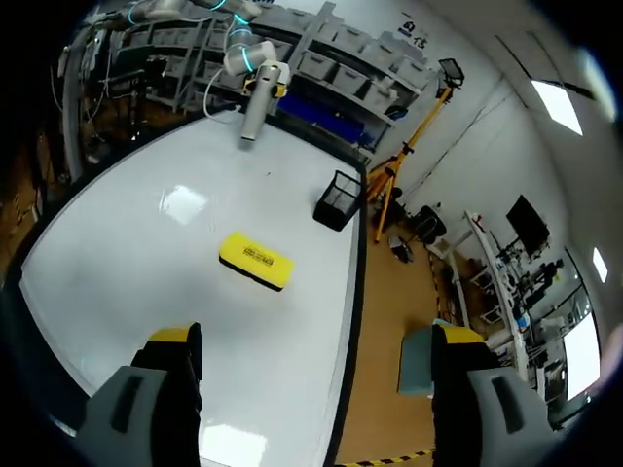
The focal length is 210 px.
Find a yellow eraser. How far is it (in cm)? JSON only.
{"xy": [247, 257], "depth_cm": 28.7}
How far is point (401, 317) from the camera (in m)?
1.469
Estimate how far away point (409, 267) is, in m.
1.959
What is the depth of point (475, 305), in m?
2.277
